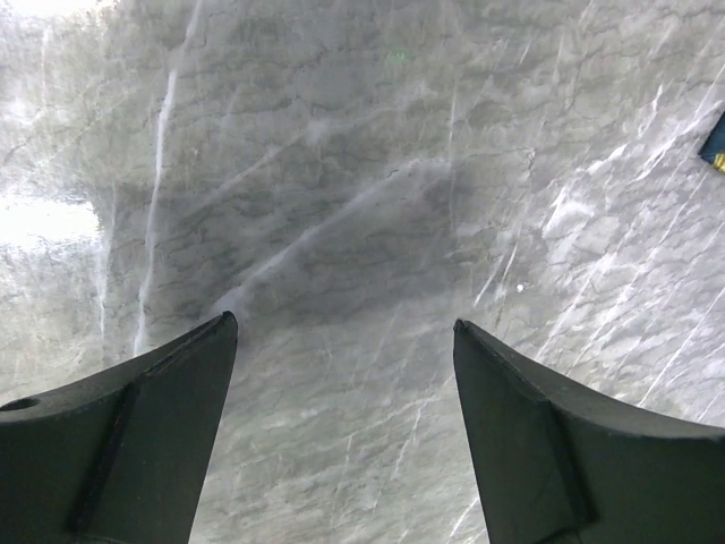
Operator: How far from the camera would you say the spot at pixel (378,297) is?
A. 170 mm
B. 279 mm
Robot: A
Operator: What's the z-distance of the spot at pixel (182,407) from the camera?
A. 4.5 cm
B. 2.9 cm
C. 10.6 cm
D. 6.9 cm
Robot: C
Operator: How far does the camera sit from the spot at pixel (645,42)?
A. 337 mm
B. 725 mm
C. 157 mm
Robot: C
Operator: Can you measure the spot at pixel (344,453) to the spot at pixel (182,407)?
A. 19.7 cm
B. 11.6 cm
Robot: B
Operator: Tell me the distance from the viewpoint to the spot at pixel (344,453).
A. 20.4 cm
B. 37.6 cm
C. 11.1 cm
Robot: A
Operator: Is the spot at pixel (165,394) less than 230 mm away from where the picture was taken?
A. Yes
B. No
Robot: A
